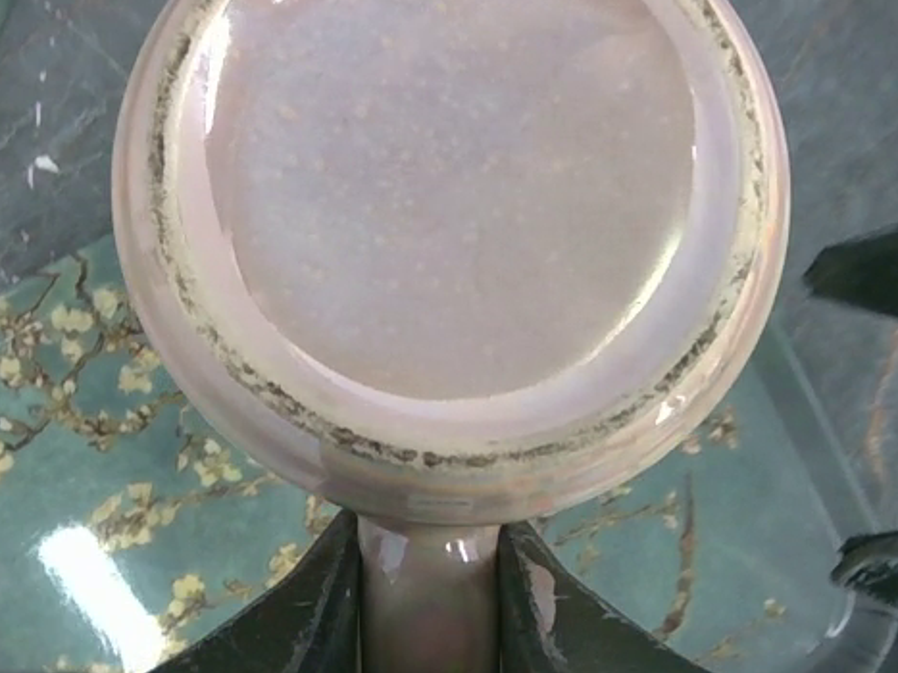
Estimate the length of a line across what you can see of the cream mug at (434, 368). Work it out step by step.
True size ≈ 7.0 cm
Opposite edges: (170, 368), (741, 368)
Apparent size = 741 - 170 = 571 px
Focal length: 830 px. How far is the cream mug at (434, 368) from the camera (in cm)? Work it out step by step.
Distance = focal length * true size / apparent size = 830 * 7.0 / 571 = 10.2 cm
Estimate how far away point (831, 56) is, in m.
0.363
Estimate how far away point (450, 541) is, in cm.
11.7
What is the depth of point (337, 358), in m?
0.101
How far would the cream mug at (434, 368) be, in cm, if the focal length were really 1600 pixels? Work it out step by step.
Distance = focal length * true size / apparent size = 1600 * 7.0 / 571 = 19.6 cm
